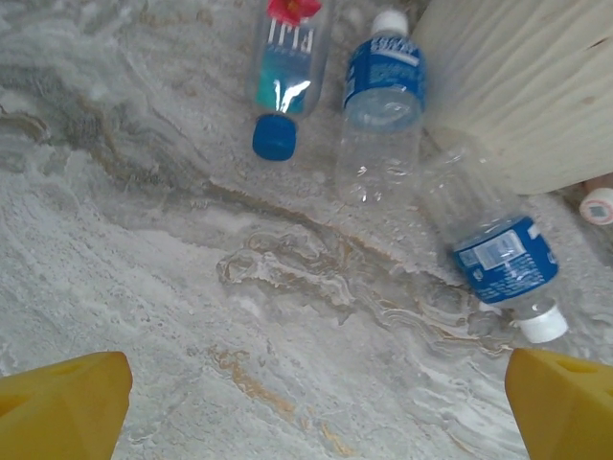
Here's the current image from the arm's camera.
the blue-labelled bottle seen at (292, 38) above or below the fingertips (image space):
above
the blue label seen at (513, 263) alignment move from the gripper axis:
right by 14 centimetres and down by 6 centimetres
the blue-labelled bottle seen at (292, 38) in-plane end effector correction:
left by 2 centimetres and up by 8 centimetres
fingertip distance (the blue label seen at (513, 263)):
22 centimetres
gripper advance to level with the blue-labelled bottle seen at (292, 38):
23 centimetres
